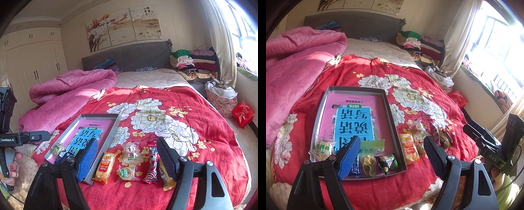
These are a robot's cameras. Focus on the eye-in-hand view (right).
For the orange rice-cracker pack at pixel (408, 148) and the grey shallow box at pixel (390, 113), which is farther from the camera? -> The grey shallow box.
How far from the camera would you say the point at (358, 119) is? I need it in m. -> 0.292 meters.
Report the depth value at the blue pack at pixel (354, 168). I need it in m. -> 0.178 meters.
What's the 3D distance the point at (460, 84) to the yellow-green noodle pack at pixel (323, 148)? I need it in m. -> 1.976 meters.
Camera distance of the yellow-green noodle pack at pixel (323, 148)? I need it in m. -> 0.172 meters.
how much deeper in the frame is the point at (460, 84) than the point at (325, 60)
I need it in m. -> 1.056 meters.
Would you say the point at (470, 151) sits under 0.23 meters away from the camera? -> No.
